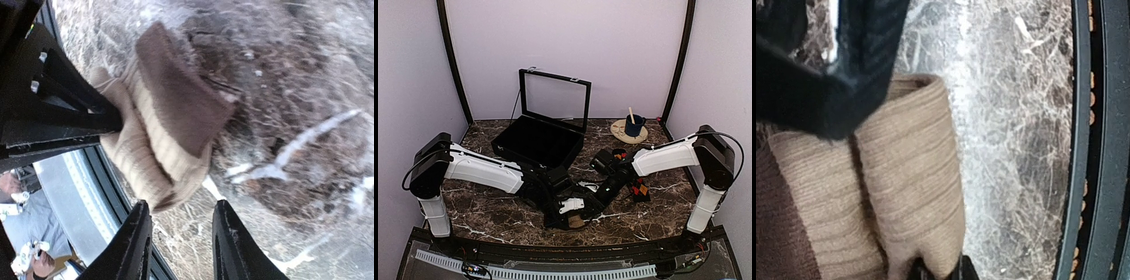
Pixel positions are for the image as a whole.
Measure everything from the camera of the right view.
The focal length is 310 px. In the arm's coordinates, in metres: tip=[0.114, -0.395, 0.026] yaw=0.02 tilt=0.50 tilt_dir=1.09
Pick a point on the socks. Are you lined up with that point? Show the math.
Socks: pixel (908, 176)
Spot straight below the gripper: (930, 244)
Offset right in the image ≈ -0.011 m
Offset up in the image ≈ 0.033 m
Image right, in the arm's axes = (cos(yaw), sin(yaw)) = (cos(0.02), sin(0.02)) = (1.000, 0.020)
Image up, in the arm's axes = (-sin(yaw), cos(yaw)) = (-0.020, 1.000)
Move = offset right * image right + offset up * image up = -0.011 * (1.000, 0.020) + 0.033 * (-0.020, 1.000) = (-0.012, 0.033) m
Goal = tip + move = (0.114, -0.395) + (-0.012, 0.033) = (0.102, -0.362) m
Length of the move = sqrt((-0.012)^2 + 0.033^2) = 0.035 m
Lined up (within 0.02 m)? 0.035 >= 0.02, so no
